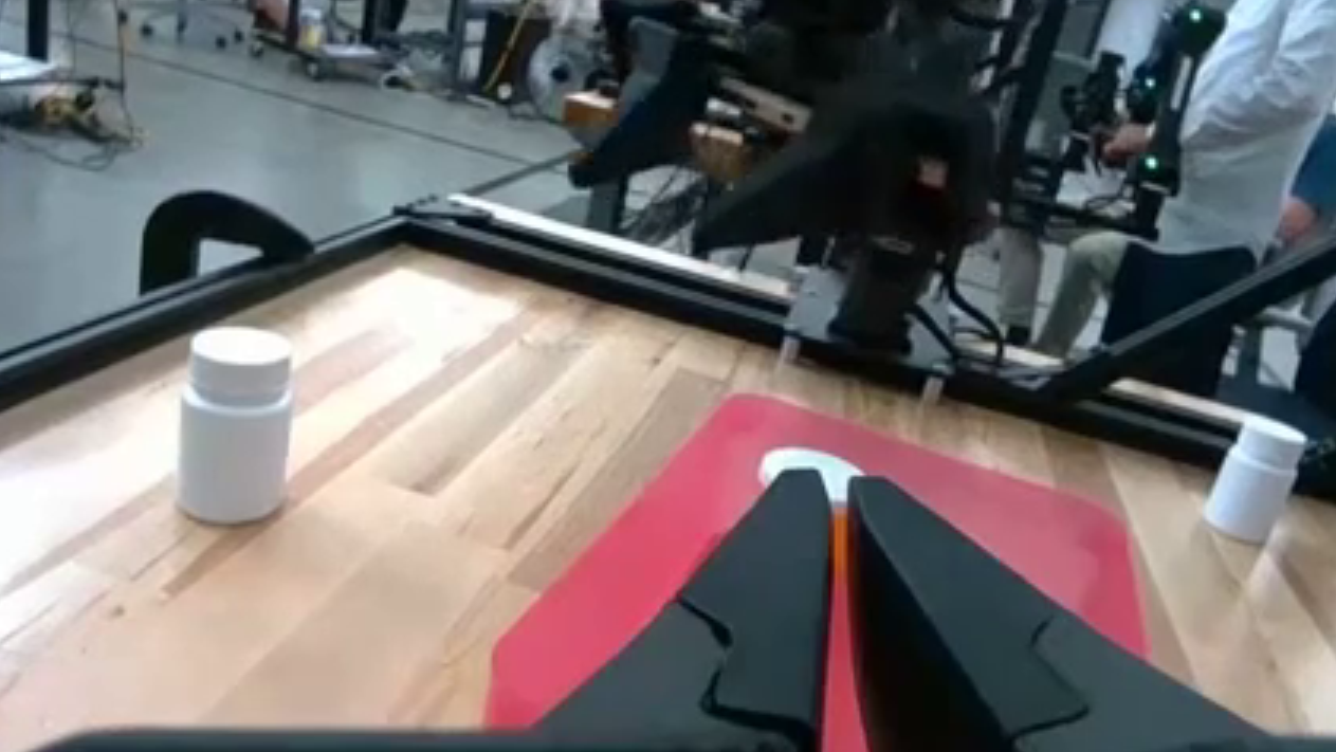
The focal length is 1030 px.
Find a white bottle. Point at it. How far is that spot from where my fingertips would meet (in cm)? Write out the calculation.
Where the fingertips would meet: at (849, 532), depth ≈ 11.0 cm
White bottle: at (242, 360), depth ≈ 39.0 cm
Forward = object depth − fingertip depth = 39.0 − 11.0 = 28.0 cm
Right of the fingertips ≈ -20.5 cm
Down from the fingertips ≈ -1.6 cm
Straight-line distance = √(forward² + right² + down²) = √(28.0² + (-20.5)² + (-1.6)²) = 34.7 cm
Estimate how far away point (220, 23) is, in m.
4.744
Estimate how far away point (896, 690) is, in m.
0.083
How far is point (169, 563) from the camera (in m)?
0.379
